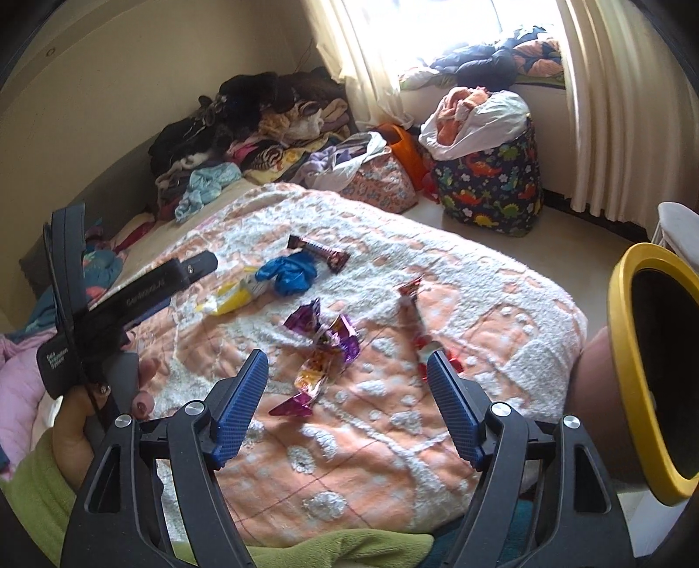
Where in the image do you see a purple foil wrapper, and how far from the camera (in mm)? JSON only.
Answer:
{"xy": [323, 345], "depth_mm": 243}

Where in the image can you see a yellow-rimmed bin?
(642,372)

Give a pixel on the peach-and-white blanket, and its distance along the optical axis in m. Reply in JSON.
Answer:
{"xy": [393, 437], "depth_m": 0.177}

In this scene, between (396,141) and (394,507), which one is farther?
(396,141)

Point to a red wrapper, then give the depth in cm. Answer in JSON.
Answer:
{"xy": [422, 332], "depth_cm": 21.9}

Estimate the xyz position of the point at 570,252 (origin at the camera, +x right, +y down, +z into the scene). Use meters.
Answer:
(0.947, -0.145, 0.844)

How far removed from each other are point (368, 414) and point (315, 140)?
5.653 ft

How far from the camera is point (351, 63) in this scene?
4.225 feet

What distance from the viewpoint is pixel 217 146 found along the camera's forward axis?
1360 mm

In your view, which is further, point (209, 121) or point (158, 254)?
point (209, 121)

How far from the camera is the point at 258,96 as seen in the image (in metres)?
1.292

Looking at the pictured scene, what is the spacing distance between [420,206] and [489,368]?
4.551 ft

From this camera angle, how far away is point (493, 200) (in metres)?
0.943

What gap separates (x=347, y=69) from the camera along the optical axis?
1.383 meters

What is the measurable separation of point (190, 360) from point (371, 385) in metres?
0.237

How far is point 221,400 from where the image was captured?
0.275ft

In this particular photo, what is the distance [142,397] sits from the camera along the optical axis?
0.137 metres

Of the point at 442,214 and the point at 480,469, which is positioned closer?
the point at 480,469

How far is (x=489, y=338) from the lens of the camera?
213 mm

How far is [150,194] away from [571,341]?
2374 millimetres

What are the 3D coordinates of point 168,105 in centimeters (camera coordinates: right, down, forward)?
(-150.0, -151.8, 147.1)
